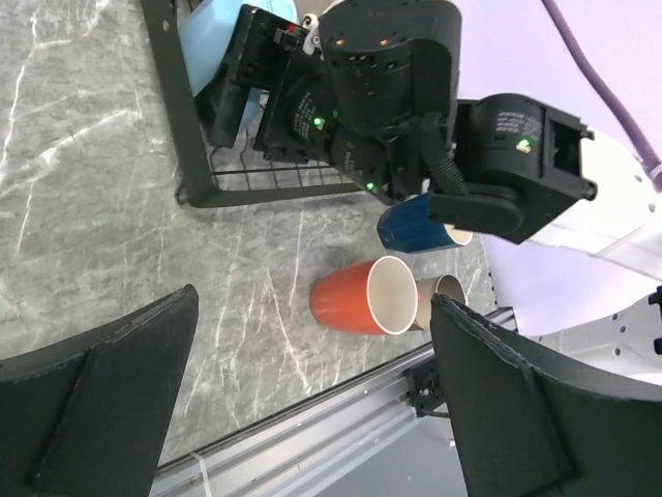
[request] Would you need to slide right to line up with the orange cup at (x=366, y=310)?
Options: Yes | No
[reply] Yes
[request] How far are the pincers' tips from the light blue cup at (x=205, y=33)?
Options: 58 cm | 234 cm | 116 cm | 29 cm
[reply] 29 cm
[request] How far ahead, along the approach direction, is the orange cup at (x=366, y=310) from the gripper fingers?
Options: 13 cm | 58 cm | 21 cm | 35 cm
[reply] 13 cm
